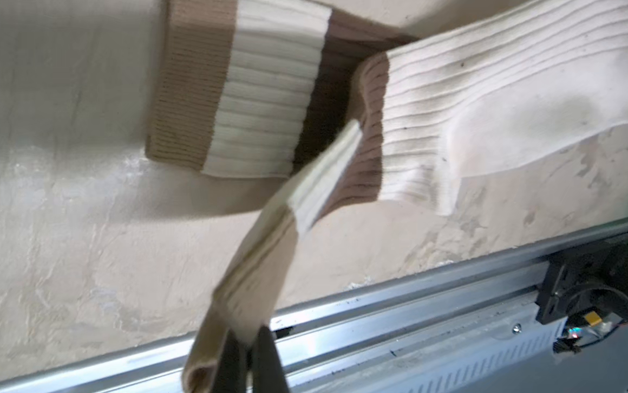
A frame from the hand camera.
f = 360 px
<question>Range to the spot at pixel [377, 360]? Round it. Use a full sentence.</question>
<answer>The spot at pixel [377, 360] is at a depth of 29 centimetres.</answer>
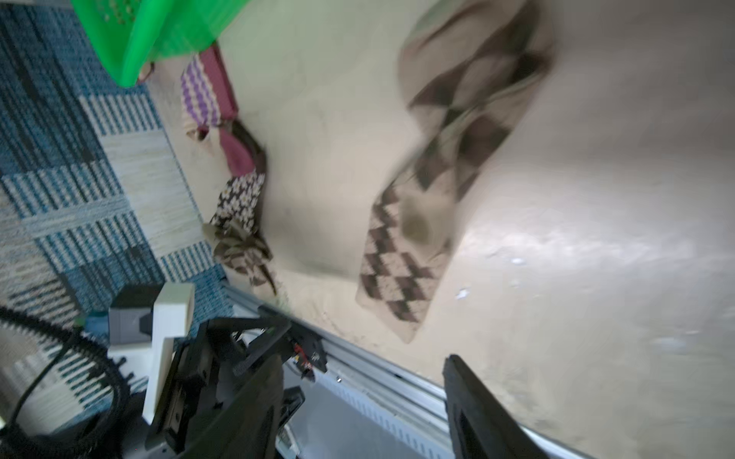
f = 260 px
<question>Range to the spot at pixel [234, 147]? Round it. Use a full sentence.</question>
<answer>The spot at pixel [234, 147] is at a depth of 32 centimetres.</answer>
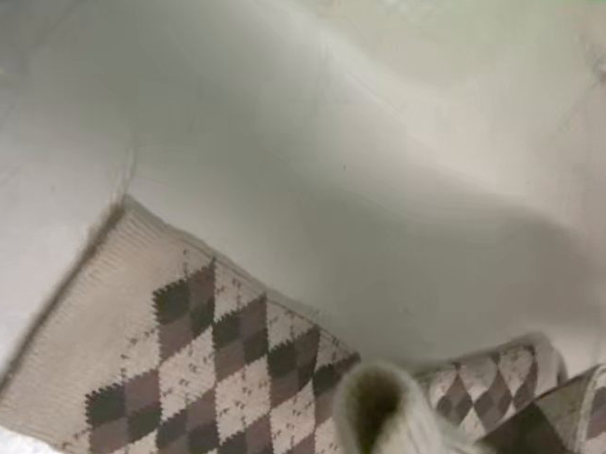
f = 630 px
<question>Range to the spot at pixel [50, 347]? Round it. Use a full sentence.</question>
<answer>The spot at pixel [50, 347] is at a depth of 22 centimetres.</answer>
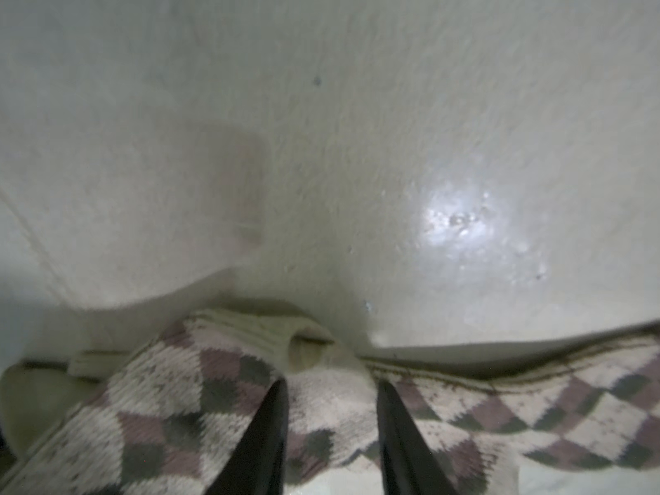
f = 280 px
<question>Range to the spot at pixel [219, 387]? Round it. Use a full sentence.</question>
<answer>The spot at pixel [219, 387] is at a depth of 10 centimetres.</answer>
